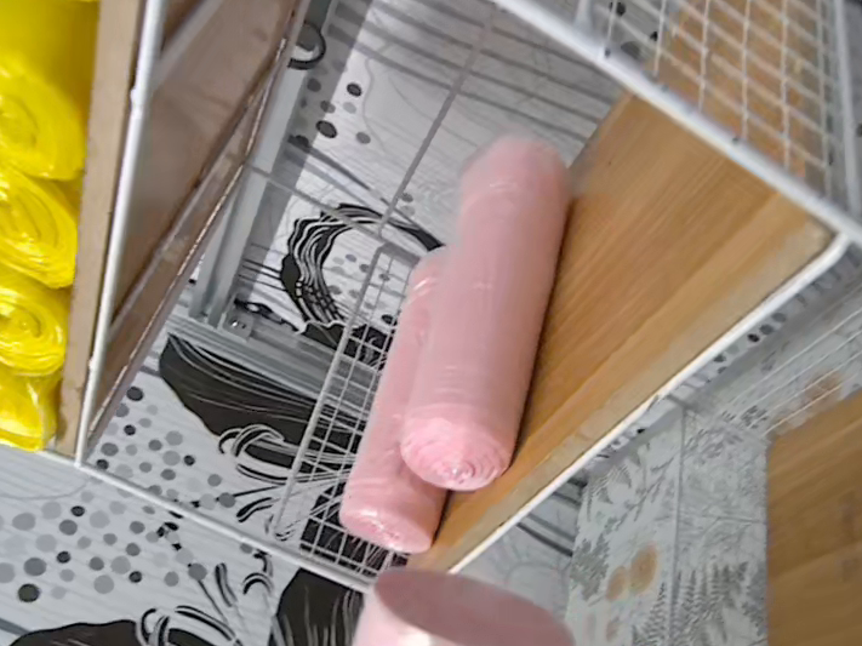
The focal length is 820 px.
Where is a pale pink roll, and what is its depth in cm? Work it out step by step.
Pixel: (489, 308)
Edges: (447, 488), (530, 140)
Apparent size = sqrt((530 - 447)^2 + (488 - 140)^2) = 358 px
Real size ≈ 15.7 cm
Depth = focal length * real size / apparent size = 820 * 15.7 / 358 = 36.0 cm
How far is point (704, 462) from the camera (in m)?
0.670
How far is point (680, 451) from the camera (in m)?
0.713
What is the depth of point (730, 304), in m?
0.216
